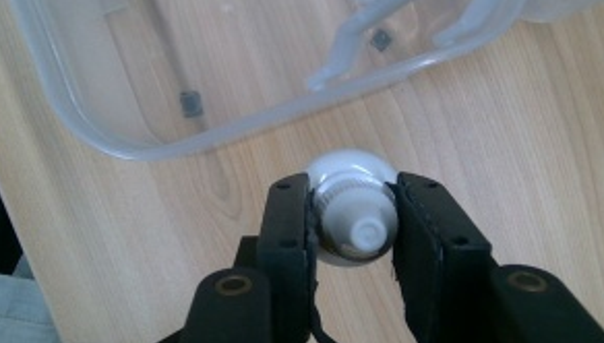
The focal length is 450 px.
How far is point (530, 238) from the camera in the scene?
0.927ft

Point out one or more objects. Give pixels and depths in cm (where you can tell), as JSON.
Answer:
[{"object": "bottle", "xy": [352, 226], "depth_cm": 9.3}, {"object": "box wall", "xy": [116, 133]}]

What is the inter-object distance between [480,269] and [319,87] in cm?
20.9

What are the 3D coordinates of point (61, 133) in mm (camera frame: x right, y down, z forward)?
(-136, -22, 258)

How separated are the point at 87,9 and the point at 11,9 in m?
0.041

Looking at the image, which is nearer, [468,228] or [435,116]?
[468,228]

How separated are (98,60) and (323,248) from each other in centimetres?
21.4

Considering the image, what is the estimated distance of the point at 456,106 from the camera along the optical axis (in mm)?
278

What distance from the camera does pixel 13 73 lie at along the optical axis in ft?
0.839

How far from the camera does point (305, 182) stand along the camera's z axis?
0.109 metres

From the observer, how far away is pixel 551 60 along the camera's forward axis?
0.927 feet

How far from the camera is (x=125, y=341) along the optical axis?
0.262 m

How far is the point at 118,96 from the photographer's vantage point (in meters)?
0.260

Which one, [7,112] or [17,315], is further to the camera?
[17,315]

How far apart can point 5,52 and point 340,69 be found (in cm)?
19.0

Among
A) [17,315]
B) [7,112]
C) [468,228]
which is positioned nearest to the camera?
[468,228]

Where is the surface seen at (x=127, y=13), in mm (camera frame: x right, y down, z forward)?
(-100, -91, 261)

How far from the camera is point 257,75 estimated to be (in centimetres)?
26.7
